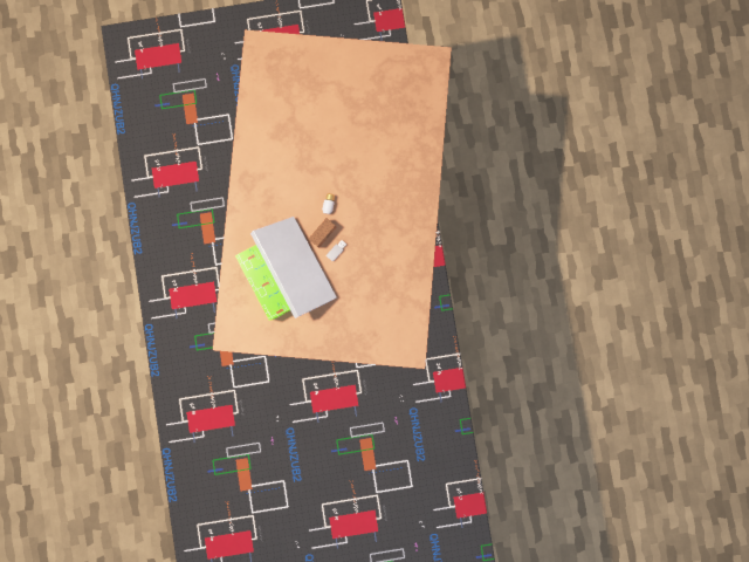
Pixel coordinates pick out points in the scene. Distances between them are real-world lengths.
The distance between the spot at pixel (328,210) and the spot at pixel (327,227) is 0.037 metres.
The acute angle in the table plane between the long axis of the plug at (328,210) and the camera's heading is 12 degrees.
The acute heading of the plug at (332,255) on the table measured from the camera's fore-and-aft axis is 42 degrees.
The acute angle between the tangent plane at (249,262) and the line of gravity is 90 degrees.
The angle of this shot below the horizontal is 87 degrees.
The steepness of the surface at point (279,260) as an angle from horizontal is 35 degrees.
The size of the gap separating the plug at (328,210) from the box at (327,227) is 0.010 metres.
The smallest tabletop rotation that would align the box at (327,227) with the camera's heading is 40 degrees.
